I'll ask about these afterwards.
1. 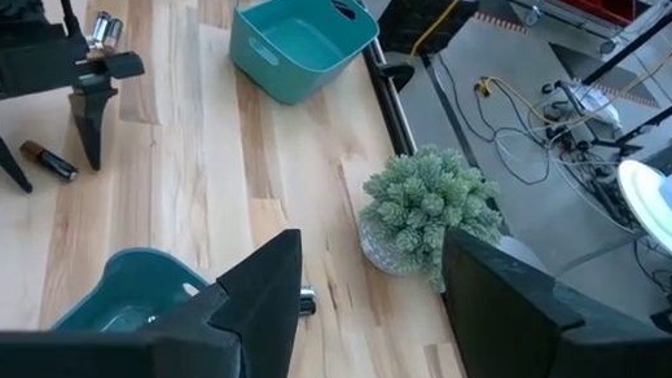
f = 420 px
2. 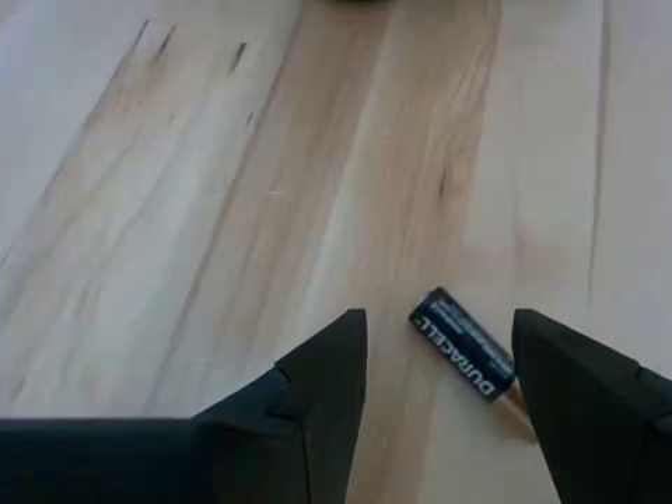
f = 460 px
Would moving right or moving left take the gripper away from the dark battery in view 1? Right
